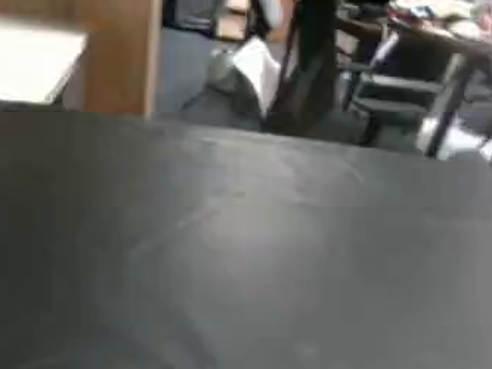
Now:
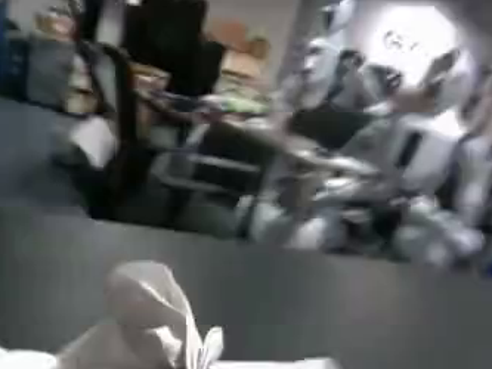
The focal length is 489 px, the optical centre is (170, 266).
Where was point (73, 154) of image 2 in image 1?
[231, 79]
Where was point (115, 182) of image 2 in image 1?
[297, 105]
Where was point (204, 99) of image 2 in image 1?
[394, 5]
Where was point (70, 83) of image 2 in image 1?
[226, 3]
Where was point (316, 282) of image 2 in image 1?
out of view
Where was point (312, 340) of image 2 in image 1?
out of view
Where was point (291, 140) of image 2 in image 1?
out of view
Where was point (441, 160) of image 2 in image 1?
out of view
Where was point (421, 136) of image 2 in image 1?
out of view
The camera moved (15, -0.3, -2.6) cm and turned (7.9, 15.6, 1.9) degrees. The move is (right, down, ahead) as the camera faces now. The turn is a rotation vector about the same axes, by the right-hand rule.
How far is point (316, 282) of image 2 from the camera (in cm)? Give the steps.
Match in image 1: out of view, so can't triangulate
Depth by eye ≈ 60.5 cm
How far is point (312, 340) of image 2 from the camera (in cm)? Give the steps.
Match in image 1: out of view, so can't triangulate
Depth by eye ≈ 47.1 cm
